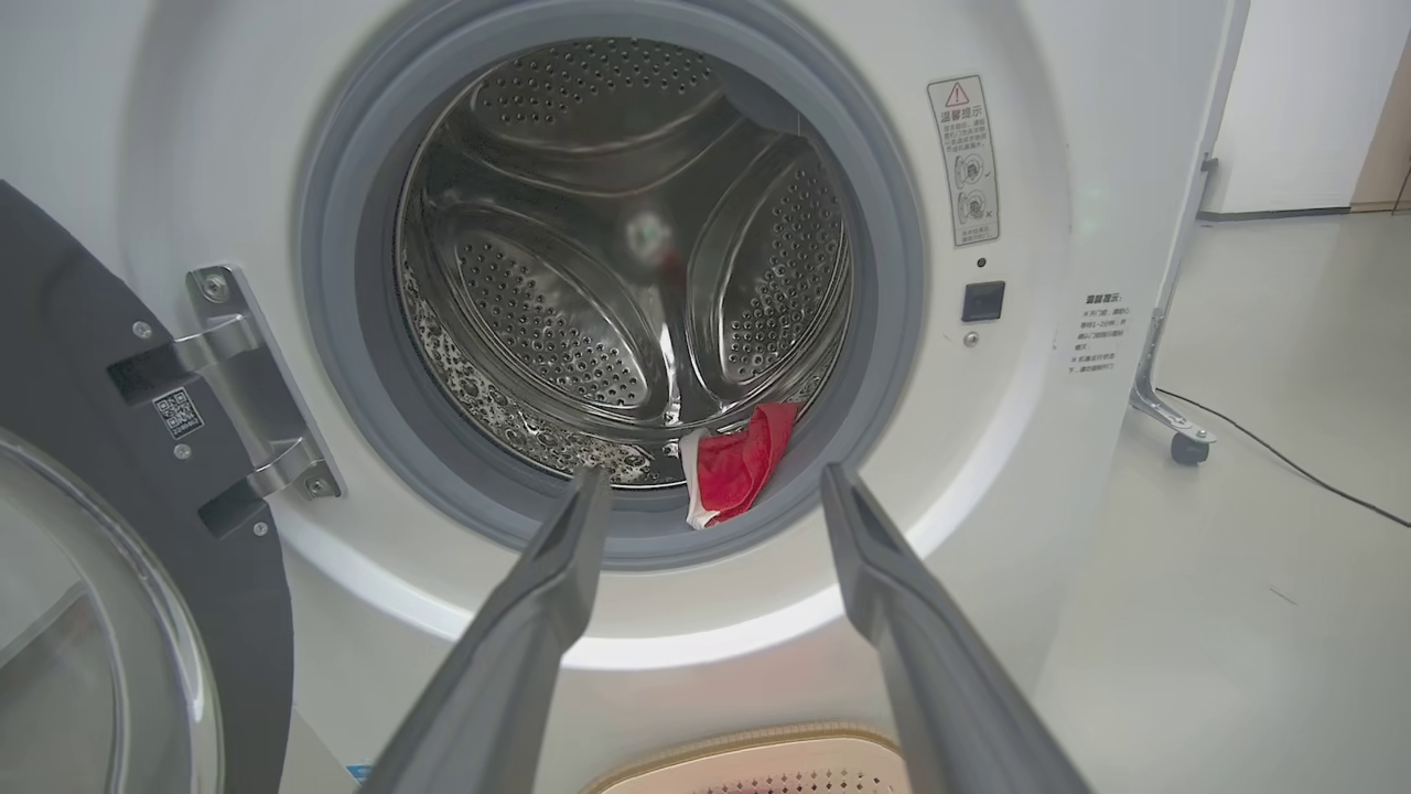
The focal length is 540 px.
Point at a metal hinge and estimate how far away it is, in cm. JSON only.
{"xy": [227, 354], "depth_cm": 25.7}
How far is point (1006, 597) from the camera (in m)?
0.36
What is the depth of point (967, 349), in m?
0.28
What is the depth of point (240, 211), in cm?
23.9
